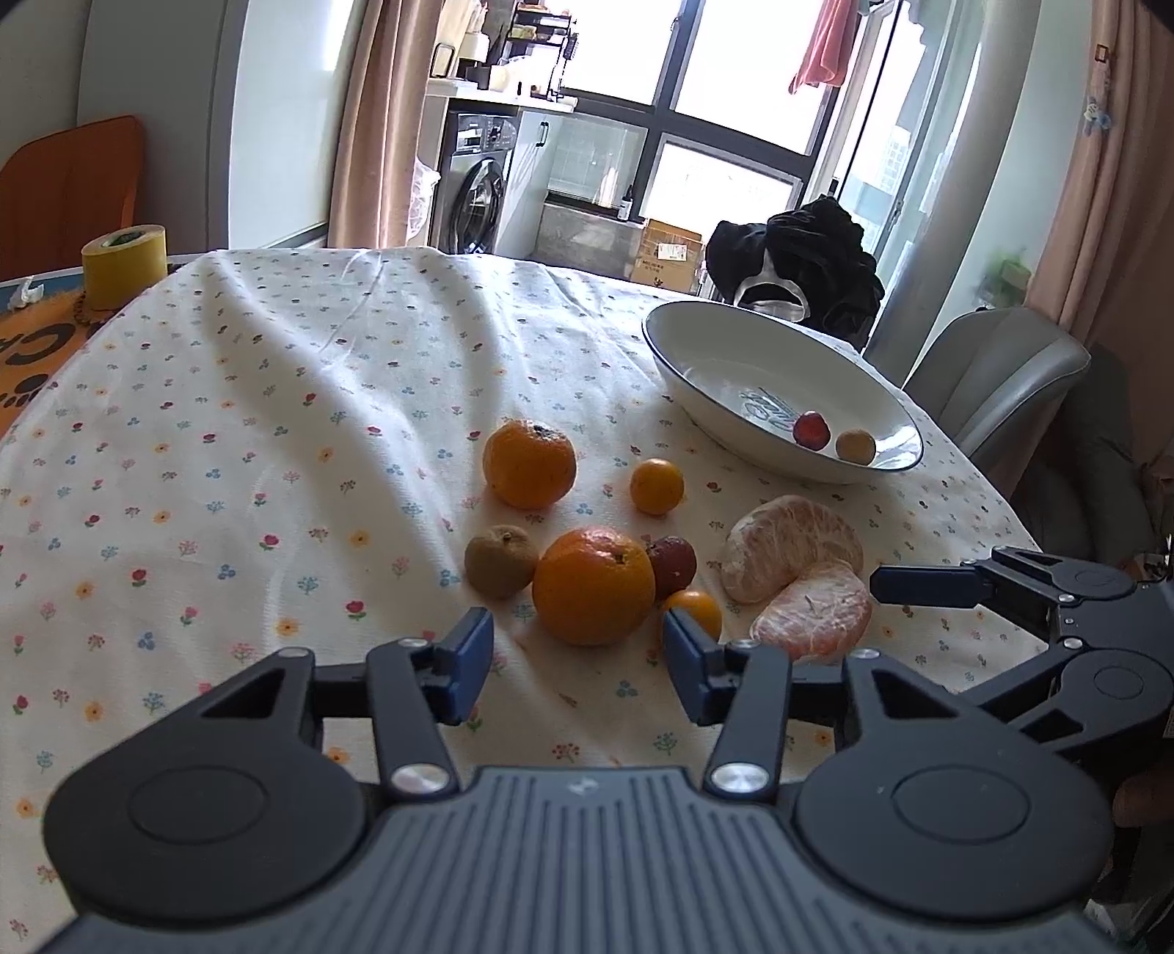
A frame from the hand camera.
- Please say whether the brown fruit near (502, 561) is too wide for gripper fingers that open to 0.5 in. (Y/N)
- Y.
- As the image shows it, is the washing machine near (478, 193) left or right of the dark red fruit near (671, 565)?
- Left.
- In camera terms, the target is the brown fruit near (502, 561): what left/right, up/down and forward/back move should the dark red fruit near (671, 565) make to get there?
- Left 2.4 in, up 0.2 in and back 0.6 in.
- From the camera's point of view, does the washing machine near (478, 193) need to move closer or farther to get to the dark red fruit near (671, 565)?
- Closer.
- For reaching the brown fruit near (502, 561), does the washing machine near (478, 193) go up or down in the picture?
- Down.
